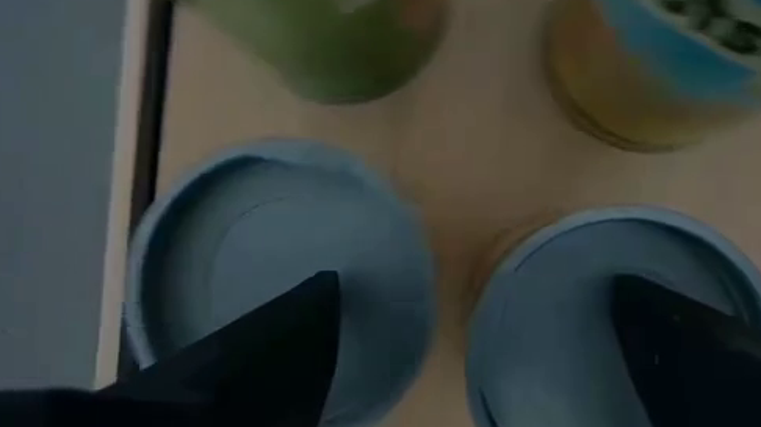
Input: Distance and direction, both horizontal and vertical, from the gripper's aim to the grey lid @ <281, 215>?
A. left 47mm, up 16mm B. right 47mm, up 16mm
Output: A
